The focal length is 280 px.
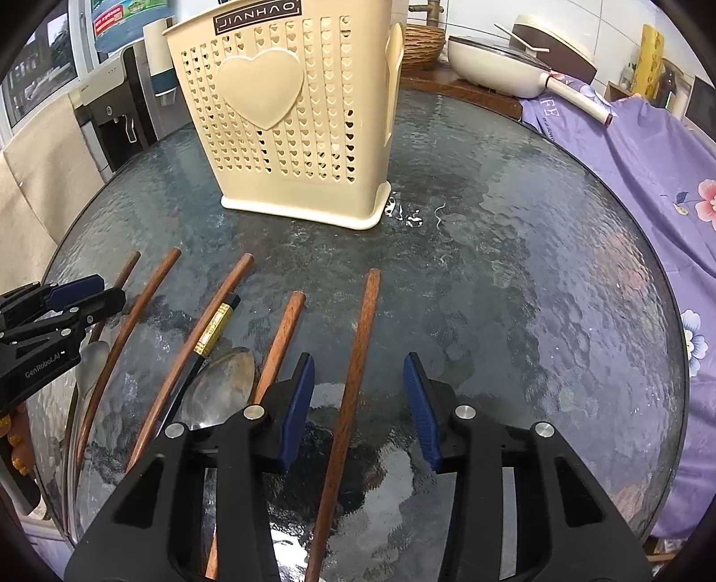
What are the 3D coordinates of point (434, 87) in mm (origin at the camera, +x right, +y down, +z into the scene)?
(176, -459, 490)

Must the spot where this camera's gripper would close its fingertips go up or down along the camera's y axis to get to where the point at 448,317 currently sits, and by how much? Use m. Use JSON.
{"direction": "up", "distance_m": 0.020}

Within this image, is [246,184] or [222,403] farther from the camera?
[246,184]

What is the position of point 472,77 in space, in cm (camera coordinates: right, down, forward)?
(28.0, -51.5, 48.3)

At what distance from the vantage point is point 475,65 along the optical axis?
0.441 m

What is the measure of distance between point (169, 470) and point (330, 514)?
74 mm

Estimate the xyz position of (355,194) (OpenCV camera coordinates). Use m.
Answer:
(-0.002, -0.058, 0.164)

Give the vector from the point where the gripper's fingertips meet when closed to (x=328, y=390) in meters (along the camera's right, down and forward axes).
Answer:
(-0.015, 0.012, -0.006)

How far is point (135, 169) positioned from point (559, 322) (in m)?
0.524

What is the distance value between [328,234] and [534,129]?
0.614 metres

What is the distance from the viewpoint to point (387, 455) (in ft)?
0.346

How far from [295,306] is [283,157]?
0.298 feet

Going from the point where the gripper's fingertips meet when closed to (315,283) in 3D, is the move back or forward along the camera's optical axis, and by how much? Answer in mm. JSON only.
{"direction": "forward", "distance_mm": 30}

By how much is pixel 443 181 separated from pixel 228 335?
20.8 cm

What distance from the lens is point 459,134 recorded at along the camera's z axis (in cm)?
29.7

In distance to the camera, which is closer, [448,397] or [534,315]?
[448,397]

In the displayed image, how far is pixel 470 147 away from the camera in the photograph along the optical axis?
27.3cm

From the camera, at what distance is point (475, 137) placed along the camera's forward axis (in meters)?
0.293

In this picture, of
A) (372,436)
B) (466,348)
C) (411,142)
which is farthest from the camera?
(411,142)

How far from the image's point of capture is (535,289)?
0.513 feet

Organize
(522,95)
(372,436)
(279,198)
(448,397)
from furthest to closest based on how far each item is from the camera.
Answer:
(522,95)
(279,198)
(372,436)
(448,397)

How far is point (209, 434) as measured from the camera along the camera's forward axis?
0.219ft

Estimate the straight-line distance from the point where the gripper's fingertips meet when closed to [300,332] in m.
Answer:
0.036

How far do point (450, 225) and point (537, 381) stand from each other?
0.122m

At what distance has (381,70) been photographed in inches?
3.84

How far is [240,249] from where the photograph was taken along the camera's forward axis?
0.578 feet

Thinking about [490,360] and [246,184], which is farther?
[246,184]
